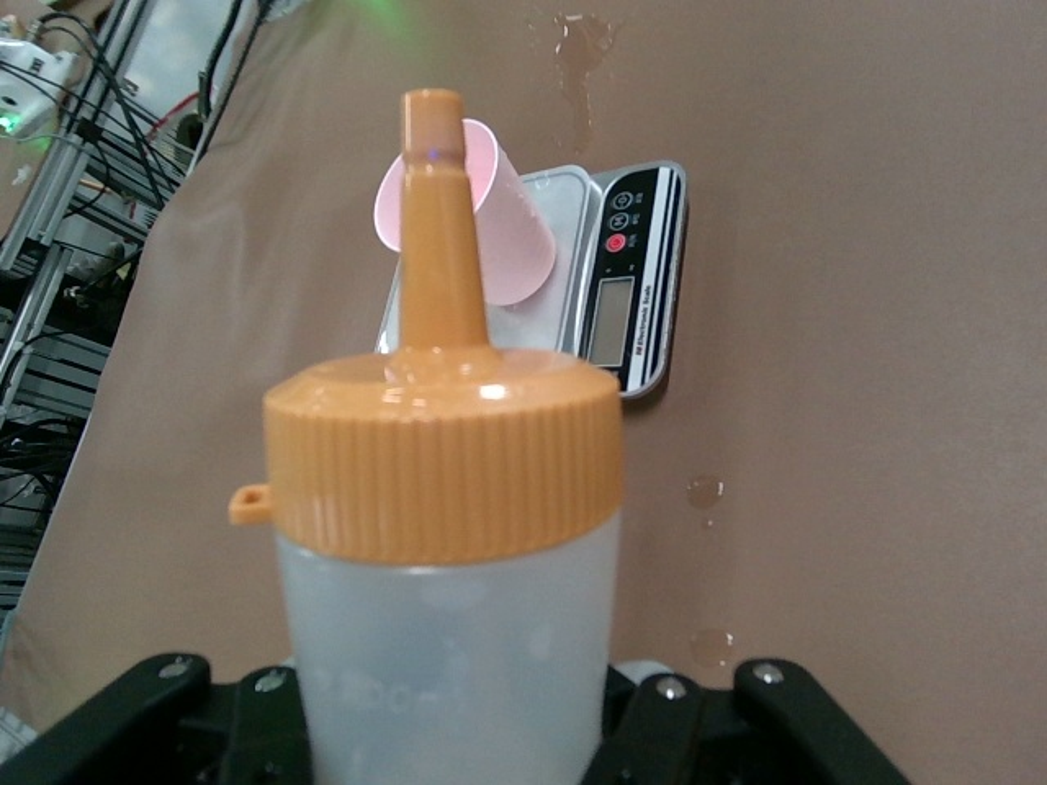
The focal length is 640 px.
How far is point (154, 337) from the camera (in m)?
0.68
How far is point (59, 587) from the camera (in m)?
0.62
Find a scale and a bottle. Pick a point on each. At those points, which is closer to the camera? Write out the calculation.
Scale: at (606, 306), depth: about 35.7 cm
Bottle: at (442, 497), depth: about 6.5 cm
Depths: 6.5 < 35.7
Closer to the camera: bottle
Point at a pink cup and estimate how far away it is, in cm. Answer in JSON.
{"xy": [514, 237], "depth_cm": 32.3}
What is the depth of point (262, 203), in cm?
64.8
